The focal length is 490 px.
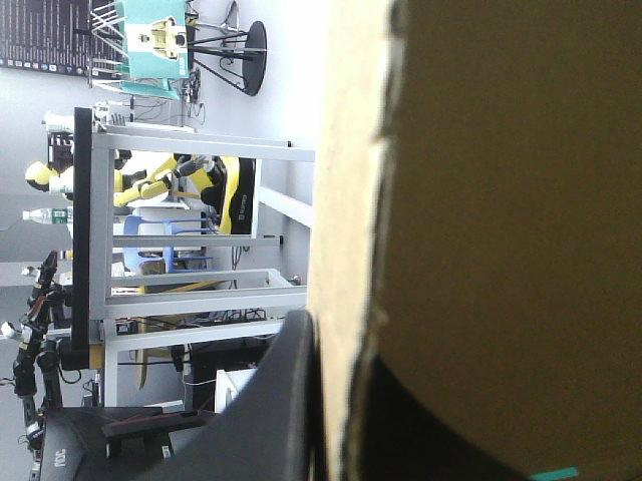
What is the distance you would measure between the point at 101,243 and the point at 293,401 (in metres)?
1.460

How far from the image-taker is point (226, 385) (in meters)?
1.736

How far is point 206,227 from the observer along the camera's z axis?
139.56 inches

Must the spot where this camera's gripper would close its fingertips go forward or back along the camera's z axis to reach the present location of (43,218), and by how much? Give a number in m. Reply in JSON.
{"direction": "forward", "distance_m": 1.878}

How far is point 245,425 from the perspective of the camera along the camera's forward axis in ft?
0.233

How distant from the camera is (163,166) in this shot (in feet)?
10.229

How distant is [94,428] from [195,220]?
2293 millimetres

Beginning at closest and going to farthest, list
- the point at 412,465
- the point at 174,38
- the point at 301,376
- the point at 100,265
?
the point at 412,465 < the point at 301,376 < the point at 100,265 < the point at 174,38

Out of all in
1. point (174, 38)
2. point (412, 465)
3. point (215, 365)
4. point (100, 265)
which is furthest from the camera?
point (174, 38)

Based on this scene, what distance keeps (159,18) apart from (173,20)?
7.1 centimetres

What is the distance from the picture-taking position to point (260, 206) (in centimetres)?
307.6

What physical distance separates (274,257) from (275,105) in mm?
878

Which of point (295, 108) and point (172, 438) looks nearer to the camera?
point (172, 438)

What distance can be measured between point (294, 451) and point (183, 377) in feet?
7.023

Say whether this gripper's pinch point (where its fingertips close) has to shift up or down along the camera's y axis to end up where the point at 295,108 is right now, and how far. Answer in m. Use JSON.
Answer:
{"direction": "up", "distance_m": 0.573}

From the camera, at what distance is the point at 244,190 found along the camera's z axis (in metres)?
3.129

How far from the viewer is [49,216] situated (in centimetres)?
200.0

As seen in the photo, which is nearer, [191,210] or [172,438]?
[172,438]

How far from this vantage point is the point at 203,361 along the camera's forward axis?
1.997 meters

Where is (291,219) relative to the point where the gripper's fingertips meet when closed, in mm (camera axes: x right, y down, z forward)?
(-141, -7, 2582)

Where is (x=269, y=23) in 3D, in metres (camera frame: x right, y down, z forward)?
(-0.269, -1.088, 2.822)

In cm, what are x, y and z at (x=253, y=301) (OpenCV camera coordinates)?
(-22.9, 30.9, 178.1)

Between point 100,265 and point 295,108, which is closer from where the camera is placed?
point 100,265

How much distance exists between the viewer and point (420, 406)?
0.251ft

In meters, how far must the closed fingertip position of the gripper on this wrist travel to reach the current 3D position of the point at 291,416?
0.047

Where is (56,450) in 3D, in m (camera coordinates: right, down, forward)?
(-0.667, 0.604, 1.284)

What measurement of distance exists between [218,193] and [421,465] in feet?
11.177
